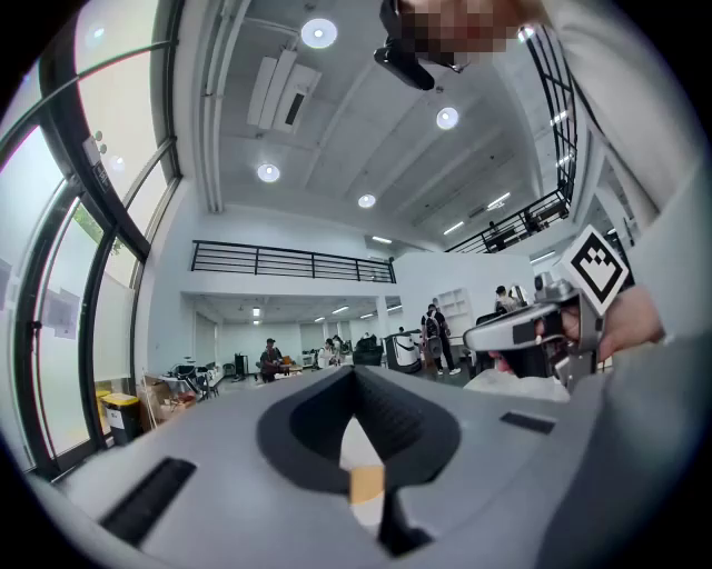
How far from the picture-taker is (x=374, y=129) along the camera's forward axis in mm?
3671

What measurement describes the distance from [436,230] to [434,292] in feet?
19.372

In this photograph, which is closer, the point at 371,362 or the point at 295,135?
the point at 371,362

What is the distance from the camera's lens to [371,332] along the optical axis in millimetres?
8521

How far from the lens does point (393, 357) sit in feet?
13.974

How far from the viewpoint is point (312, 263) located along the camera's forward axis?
4782mm

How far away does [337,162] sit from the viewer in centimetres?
457.2

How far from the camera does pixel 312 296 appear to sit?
4324 millimetres

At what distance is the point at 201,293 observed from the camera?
295.5cm

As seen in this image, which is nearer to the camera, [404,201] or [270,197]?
[270,197]

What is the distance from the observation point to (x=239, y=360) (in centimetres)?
624.6

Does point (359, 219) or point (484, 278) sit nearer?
point (484, 278)

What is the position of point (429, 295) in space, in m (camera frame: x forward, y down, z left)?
(4.833, 0.324, -2.291)

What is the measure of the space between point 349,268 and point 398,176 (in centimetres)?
375.6

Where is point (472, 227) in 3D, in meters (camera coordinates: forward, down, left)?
(7.867, -3.163, -6.480)

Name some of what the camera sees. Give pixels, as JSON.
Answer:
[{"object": "yellow bin", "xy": [119, 413]}]

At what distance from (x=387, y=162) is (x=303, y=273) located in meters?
4.566

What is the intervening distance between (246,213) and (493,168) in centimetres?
916.6
